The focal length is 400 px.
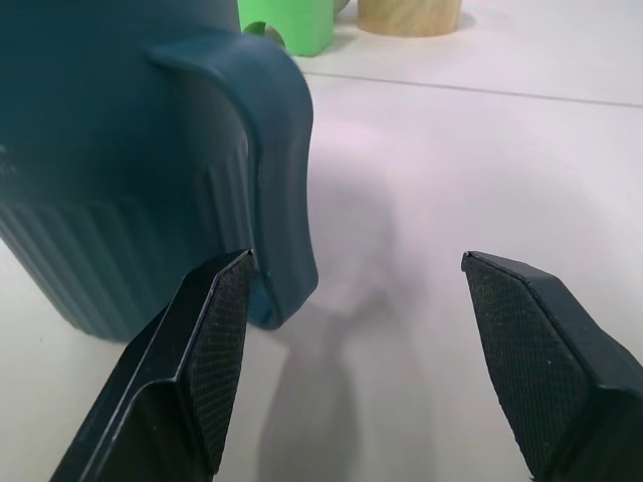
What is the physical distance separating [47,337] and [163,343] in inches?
3.98

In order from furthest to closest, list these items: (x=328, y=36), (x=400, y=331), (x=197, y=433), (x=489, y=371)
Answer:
1. (x=328, y=36)
2. (x=400, y=331)
3. (x=489, y=371)
4. (x=197, y=433)

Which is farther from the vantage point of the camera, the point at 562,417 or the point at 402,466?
the point at 402,466

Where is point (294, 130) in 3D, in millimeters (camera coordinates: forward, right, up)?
(84, -5, 23)

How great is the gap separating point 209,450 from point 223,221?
5.8 cm

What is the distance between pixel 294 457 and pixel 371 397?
2.8 cm

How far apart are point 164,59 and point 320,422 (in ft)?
0.32

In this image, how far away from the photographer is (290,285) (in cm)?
10.9

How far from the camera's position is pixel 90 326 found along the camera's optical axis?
0.415 ft

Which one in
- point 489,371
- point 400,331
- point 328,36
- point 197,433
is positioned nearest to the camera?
point 197,433

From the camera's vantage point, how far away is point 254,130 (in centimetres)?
7.3

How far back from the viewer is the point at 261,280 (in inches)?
4.14

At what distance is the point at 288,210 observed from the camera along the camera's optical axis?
95 millimetres

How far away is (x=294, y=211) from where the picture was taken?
3.85 inches

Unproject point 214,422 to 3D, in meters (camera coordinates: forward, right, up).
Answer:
(0.068, -0.018, -0.031)

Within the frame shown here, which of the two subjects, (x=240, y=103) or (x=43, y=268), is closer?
(x=240, y=103)

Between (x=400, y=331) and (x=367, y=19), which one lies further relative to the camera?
(x=367, y=19)

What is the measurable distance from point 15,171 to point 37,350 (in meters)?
0.08

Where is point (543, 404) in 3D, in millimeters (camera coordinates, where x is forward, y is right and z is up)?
(66, 38, -28)

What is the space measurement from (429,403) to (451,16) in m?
0.40

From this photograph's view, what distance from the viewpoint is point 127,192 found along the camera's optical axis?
3.44 inches

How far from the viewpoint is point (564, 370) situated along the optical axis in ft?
0.20

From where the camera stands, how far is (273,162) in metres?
0.08
